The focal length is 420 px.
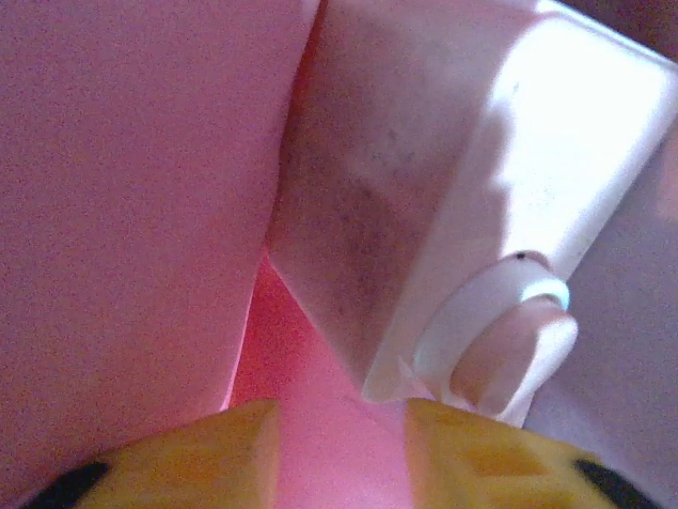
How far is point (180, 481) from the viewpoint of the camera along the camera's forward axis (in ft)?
0.193

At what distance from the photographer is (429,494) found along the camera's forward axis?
0.077 meters

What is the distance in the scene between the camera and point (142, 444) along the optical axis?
0.223ft

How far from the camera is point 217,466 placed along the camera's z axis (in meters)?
0.063

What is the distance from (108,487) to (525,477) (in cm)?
5.9

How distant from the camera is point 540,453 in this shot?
67 mm

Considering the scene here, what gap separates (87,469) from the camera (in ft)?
0.201

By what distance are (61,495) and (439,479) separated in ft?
0.186

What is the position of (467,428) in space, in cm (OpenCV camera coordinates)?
(2.3, 3.1, 7.4)

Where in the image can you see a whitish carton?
(425, 212)

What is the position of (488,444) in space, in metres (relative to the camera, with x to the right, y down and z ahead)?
(0.025, 0.032, 0.070)

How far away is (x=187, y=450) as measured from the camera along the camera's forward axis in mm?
68

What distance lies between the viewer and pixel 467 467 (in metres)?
0.062
